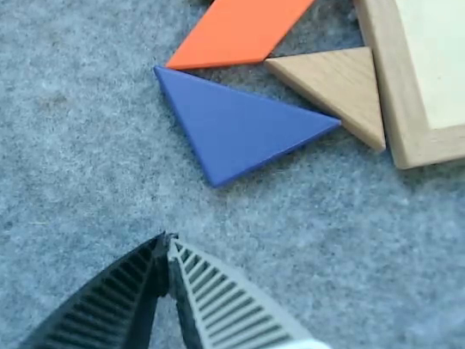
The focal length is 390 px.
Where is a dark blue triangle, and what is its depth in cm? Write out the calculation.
Position in the image: (245, 128)
Edges: (220, 184), (248, 92)
Size in pixels = √((248 - 220)² + (184 - 92)²) = 96 px
Actual size ≈ 3.1 cm
Distance = focal length × actual size / size in pixels = 390 × 3.1 / 96 = 12.6 cm
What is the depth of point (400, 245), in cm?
12.6
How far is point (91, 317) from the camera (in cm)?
8.9
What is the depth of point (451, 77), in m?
0.127
